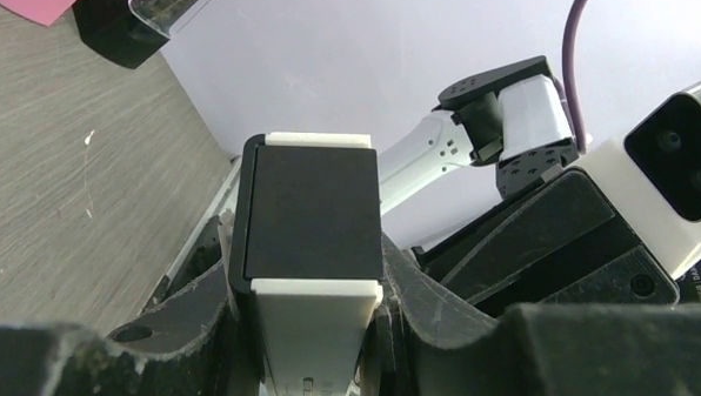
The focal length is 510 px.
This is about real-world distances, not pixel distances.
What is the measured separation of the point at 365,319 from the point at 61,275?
14.81 inches

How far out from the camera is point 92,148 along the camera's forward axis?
1.586 ft

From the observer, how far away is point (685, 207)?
0.652 feet

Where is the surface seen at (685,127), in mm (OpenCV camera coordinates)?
(121, -26, 187)

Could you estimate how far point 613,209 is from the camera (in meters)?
0.199

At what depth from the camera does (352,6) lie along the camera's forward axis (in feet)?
2.435

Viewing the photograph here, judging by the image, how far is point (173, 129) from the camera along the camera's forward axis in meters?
0.661

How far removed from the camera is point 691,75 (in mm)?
789

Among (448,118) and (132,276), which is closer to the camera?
(132,276)

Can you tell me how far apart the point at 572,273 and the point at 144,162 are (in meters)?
0.487

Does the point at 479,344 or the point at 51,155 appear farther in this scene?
the point at 51,155

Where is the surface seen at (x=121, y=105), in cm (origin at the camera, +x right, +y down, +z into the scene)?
(-26.3, -10.7, 56.6)

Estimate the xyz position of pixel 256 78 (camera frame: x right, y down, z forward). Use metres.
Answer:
(-0.147, -0.188, 0.782)

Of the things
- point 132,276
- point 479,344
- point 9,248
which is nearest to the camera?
point 479,344

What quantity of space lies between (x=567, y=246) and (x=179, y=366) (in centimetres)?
18.0

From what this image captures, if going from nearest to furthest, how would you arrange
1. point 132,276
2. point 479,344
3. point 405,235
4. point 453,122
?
point 479,344
point 132,276
point 453,122
point 405,235

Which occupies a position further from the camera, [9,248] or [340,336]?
[9,248]

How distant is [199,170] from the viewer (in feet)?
2.244

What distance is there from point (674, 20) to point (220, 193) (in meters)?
0.713

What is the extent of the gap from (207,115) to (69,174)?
1.270 ft

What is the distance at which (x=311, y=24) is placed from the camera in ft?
2.463

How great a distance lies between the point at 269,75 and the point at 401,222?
0.323 metres

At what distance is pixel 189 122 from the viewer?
0.722 m
